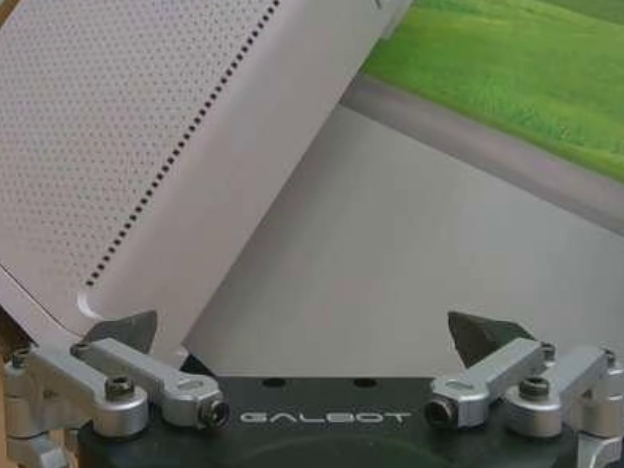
- I'm trying to tell which is farther from the camera, the point at (221, 100) or the point at (451, 124).
[A] the point at (451, 124) [B] the point at (221, 100)
- A
- which is nearer, the point at (414, 353) or the point at (5, 200)
[A] the point at (414, 353) [B] the point at (5, 200)
- B
- Determine whether the point at (406, 94) is located at a distance greater than 300 centimetres from the camera.
[A] No [B] Yes
- A
- Assess if the point at (33, 192) is at a larger distance from the camera than the point at (236, 255).
[A] Yes [B] No
- B
- how far the point at (414, 353) from the point at (33, 192)
[A] 72.8 centimetres [B] 45.5 centimetres
- A
- Give me the direct distance from the point at (451, 124) to the point at (5, 200).
[A] 167.6 centimetres [B] 85.0 centimetres [C] 651.2 centimetres [D] 330.4 centimetres
- B
